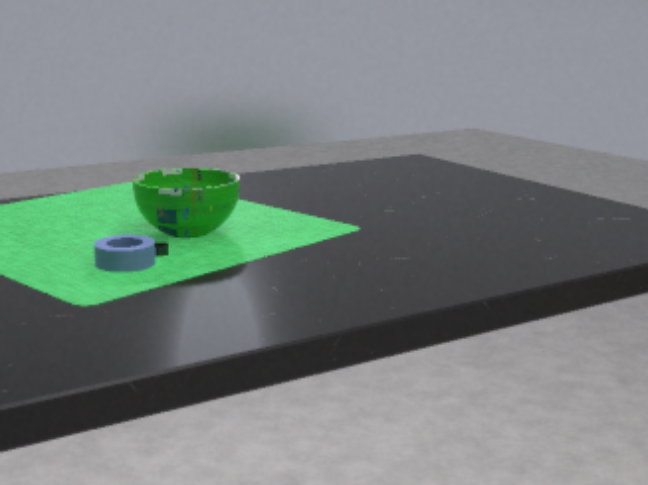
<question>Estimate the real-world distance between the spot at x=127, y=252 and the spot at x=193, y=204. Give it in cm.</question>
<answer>approx. 9.7 cm</answer>
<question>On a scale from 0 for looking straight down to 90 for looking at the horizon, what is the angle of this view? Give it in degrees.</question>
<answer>approx. 75°</answer>
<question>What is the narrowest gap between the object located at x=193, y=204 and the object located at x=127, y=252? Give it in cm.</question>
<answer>approx. 4.1 cm</answer>
